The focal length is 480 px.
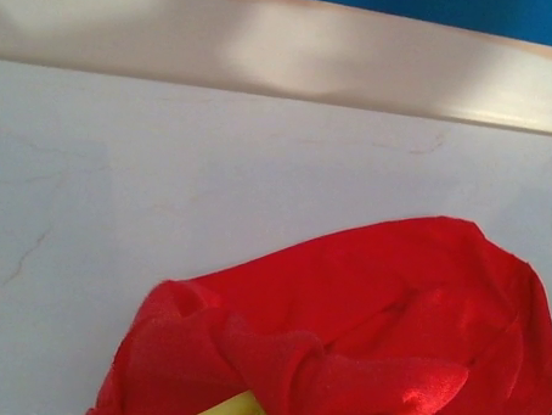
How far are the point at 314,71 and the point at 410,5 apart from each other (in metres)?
0.127

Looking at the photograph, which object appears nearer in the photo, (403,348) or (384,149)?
(403,348)

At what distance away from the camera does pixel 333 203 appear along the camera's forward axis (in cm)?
51.3

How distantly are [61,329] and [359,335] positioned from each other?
247 millimetres

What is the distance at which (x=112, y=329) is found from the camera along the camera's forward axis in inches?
15.02

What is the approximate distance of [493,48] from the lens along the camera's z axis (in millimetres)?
567

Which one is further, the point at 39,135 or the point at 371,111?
the point at 371,111

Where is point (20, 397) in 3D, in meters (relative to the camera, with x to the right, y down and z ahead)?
(-0.184, 0.136, 0.337)

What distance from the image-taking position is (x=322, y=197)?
0.514 metres

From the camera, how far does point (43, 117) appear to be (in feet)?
1.628

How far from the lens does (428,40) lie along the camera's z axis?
1.816 ft

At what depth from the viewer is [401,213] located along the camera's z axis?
1.729 feet

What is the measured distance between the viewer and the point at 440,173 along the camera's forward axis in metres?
0.581

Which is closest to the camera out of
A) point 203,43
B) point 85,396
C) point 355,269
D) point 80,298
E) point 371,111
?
point 85,396

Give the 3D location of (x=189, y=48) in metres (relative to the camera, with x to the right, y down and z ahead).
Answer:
(-0.096, -0.177, 0.543)

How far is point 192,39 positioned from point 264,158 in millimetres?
152

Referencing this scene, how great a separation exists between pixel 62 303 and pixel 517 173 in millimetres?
552

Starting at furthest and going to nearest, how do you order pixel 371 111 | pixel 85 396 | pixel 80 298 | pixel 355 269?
pixel 371 111, pixel 355 269, pixel 80 298, pixel 85 396

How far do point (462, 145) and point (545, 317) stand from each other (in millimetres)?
254

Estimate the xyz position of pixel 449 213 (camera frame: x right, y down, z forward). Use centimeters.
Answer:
(19.8, 0.7, 54.3)

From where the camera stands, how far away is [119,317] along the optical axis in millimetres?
389

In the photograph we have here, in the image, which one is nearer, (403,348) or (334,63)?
(403,348)

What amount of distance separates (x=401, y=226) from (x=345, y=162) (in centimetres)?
10.2
